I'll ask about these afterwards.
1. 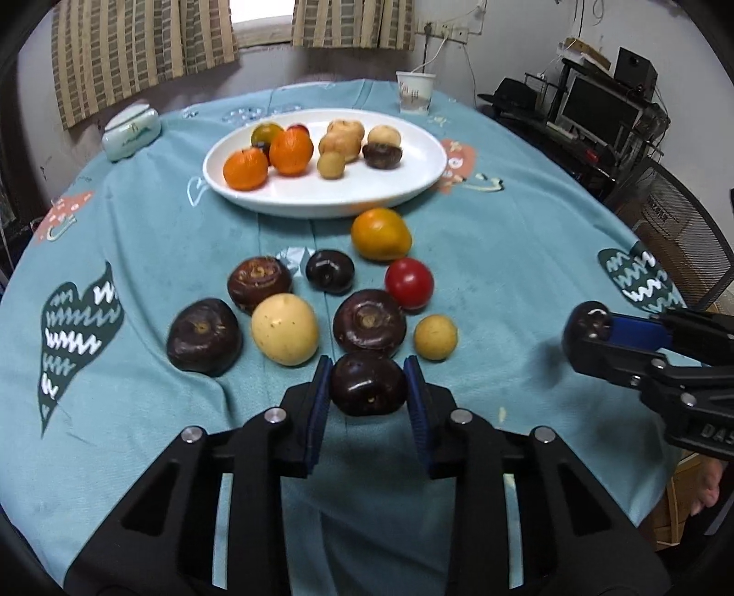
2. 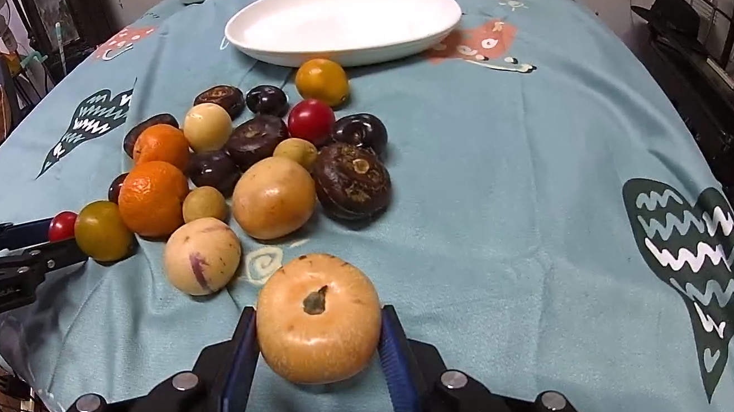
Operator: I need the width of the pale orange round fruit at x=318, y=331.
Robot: 4.2 centimeters
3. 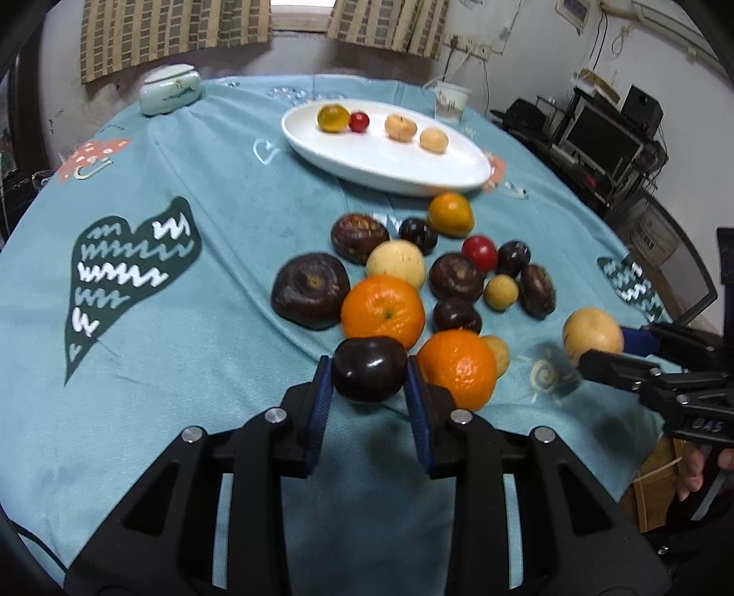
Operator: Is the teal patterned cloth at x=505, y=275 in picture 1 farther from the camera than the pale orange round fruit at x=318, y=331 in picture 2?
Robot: yes
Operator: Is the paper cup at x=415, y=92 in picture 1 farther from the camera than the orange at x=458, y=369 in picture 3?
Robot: yes
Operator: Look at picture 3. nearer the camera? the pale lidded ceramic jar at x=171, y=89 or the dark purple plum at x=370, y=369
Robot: the dark purple plum
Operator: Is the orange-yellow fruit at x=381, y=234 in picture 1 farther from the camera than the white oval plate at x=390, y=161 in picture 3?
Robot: no
